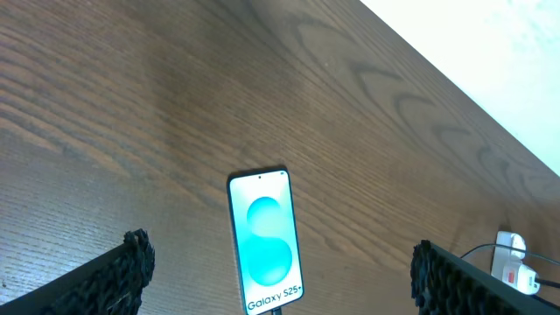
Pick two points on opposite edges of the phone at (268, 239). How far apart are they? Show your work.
Actual size: about 7.5 cm
Opposite edges: (235, 244), (297, 236)
Apparent size = sqrt((297 - 235)^2 + (244 - 236)^2) = 63 px
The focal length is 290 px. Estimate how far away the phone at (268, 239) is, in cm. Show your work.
Depth = focal length * actual size / apparent size = 290 * 7.5 / 63 = 34.5 cm
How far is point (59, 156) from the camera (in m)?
0.246
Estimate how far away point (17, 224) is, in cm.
23.1
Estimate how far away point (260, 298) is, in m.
0.317
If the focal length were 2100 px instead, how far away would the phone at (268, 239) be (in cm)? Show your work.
Depth = focal length * actual size / apparent size = 2100 * 7.5 / 63 = 250.0 cm
